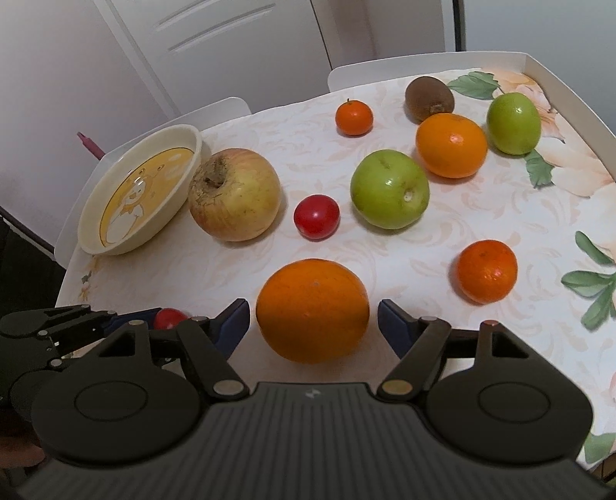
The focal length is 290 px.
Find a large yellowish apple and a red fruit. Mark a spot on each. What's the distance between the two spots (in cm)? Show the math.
Large yellowish apple: at (234, 193), depth ≈ 18.4 cm
Red fruit: at (317, 212), depth ≈ 19.5 cm
Gap across the image ≈ 5.7 cm
Depth gap = 19.5 − 18.4 = 1.1 cm
Straight-line distance = √(gap across the image² + depth gap²) = √(5.7² + 1.1²) = 5.8 cm
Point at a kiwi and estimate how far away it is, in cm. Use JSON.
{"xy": [428, 96], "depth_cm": 22.8}
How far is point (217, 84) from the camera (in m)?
1.092
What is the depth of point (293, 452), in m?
0.039
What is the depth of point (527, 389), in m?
0.045
